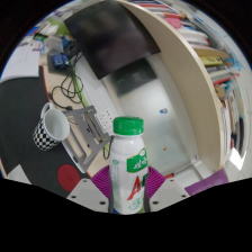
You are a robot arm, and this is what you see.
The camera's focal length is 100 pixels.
Of point (99, 206) and the cup @ (51, 121), the one with the larger depth is the cup @ (51, 121).
A straight line from the cup @ (51, 121) to the dark monitor @ (113, 45) would be 394 millimeters long.
In the real scene, the curved shelf @ (189, 59) and point (85, 126) are separated by 439 millimeters, point to point.
